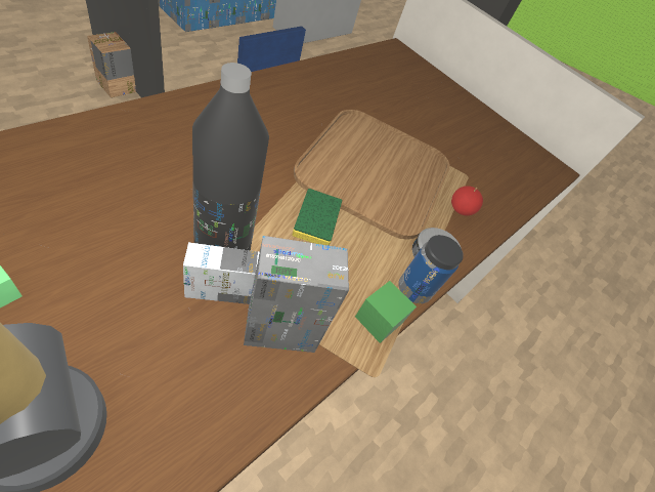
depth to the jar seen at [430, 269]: 0.62 meters.
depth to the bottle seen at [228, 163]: 0.46 meters.
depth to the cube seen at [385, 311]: 0.60 meters.
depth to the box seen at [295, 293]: 0.46 meters.
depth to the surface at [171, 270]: 0.62 meters.
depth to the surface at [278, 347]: 0.58 meters.
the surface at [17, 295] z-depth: 0.54 meters.
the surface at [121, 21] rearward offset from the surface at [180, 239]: 0.99 meters.
